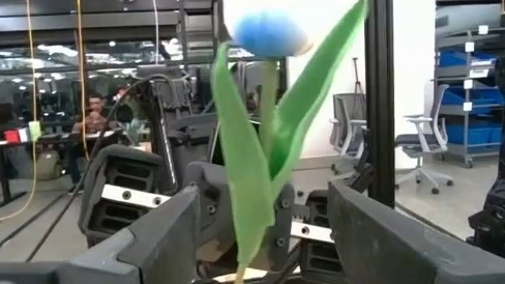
Lining the jaws up with the tulip @ column 259, row 29 requires a translation of 0 centimetres left and 5 centimetres up.
In this image, the depth of the tulip @ column 259, row 29 is roughly 9 centimetres.
